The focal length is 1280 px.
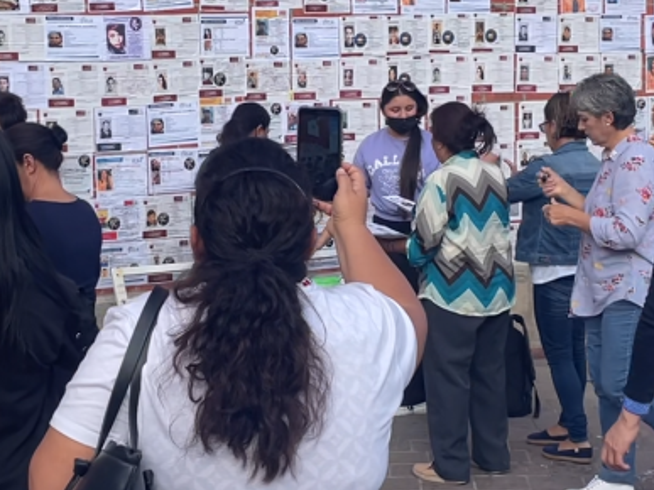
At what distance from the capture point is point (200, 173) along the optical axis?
8.37 feet

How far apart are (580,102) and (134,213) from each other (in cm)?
285

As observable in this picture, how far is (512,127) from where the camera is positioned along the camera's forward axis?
8.59 metres

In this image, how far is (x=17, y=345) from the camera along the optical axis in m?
2.89

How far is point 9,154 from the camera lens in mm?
2917

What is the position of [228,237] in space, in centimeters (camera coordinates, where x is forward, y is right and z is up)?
(243, -19, 1)

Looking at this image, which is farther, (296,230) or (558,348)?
(558,348)

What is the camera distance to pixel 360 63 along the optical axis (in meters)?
8.08

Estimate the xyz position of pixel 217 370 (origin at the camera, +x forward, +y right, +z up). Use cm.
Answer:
(233, -20, -23)

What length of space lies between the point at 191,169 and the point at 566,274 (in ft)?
7.74

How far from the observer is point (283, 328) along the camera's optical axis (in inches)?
93.6

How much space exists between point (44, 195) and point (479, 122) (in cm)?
233

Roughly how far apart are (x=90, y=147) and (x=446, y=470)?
2.75m

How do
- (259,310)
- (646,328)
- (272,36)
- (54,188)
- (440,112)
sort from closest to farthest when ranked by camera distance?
(259,310) < (646,328) < (54,188) < (440,112) < (272,36)

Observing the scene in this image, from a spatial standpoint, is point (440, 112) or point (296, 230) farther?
point (440, 112)

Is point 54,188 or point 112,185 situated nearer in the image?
point 54,188

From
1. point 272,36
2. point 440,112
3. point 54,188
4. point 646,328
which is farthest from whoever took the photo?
point 272,36

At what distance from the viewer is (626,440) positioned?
3.91 meters

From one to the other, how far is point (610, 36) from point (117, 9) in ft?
11.2

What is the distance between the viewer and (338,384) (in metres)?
2.46

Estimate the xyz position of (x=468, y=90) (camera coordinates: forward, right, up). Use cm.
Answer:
(843, 93, 101)

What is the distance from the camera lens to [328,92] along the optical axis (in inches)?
316

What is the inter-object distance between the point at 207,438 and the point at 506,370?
4.74m
